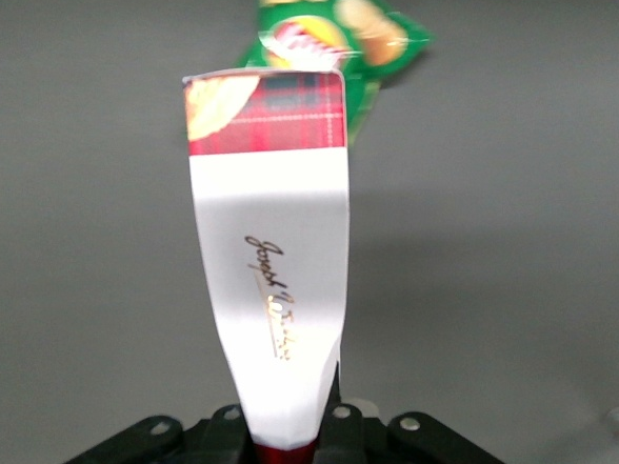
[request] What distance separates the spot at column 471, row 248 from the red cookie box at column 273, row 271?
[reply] 40.6 cm
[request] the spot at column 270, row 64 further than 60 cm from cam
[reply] no
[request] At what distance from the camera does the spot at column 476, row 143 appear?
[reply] 44.5 cm
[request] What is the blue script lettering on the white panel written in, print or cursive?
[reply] Cursive, but it's gold, not blue.
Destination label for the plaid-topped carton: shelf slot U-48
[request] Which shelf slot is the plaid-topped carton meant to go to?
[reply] It is meant to go to shelf slot U-48.
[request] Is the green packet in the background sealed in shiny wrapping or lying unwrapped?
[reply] It is in shiny wrapping.
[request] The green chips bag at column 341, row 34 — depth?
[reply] 36.0 cm
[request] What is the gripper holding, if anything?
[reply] It is holding a white carton with a red plaid section and gold script on it.
